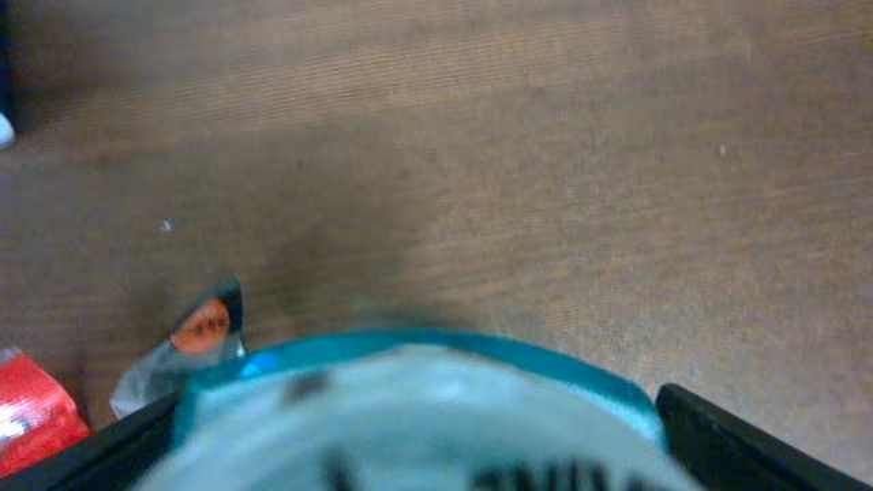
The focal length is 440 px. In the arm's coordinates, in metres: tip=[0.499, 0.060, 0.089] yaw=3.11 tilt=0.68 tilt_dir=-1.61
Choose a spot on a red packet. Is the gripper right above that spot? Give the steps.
Red packet: pixel (44, 427)
Spot straight below the gripper: (431, 383)
Error right in the picture ≈ -0.139 m
Error up in the picture ≈ -0.014 m
Picture right, in the arm's axes = (cos(yaw), sin(yaw)) = (cos(3.11), sin(3.11)) = (-1.000, 0.032)
Picture up, in the arm's axes = (-sin(yaw), cos(yaw)) = (-0.032, -1.000)
Move = error right × picture right + error up × picture up = -0.139 × (-1.000, 0.032) + (-0.014) × (-0.032, -1.000) = (0.139, 0.010) m
Target = tip + move = (0.499, 0.060) + (0.139, 0.010) = (0.638, 0.070) m
Distance to move = √(0.139² + 0.010²) = 0.139 m
Lined up (within 0.02 m)? 0.139 ≥ 0.02, so no
